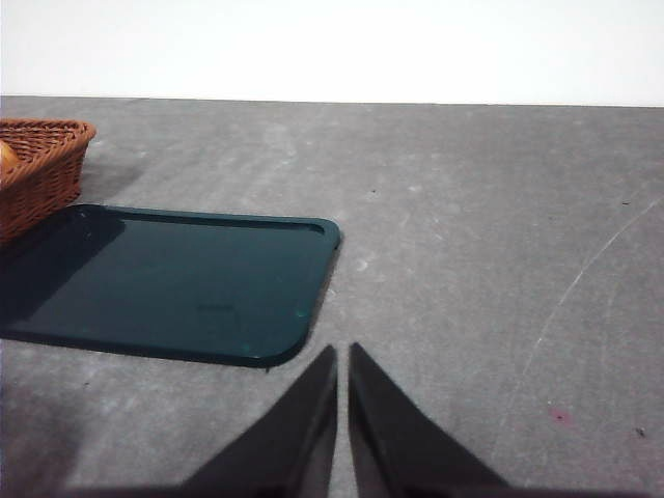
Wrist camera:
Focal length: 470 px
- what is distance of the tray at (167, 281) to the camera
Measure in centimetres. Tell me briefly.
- Measured from the camera, the tray at (167, 281) is 34.5 centimeters away.
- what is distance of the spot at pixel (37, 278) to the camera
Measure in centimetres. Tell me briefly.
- Measured from the camera, the spot at pixel (37, 278) is 35.6 centimeters away.
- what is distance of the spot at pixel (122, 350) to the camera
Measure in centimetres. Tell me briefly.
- Measured from the camera, the spot at pixel (122, 350) is 28.9 centimeters away.
